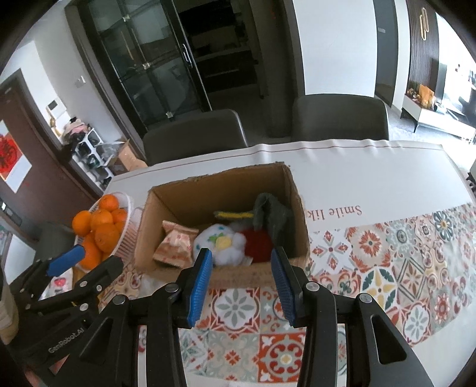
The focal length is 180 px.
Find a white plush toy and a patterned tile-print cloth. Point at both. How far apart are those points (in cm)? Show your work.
White plush toy: pixel (225, 243), depth ≈ 27.2 cm
Patterned tile-print cloth: pixel (389, 266), depth ≈ 25.7 cm
Offset in the image plane ≈ 32.1 cm
Depth offset = 27.2 - 25.7 = 1.5 cm
Distance = √(offset in the image plane² + depth offset²) = √(32.1² + 1.5²) = 32.1 cm
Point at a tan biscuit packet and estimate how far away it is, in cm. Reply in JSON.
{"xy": [174, 250], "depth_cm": 27.2}
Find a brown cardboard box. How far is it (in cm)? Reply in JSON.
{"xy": [189, 202], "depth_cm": 32.6}
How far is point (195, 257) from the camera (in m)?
0.278
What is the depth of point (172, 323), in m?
0.059
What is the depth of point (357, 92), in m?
0.974
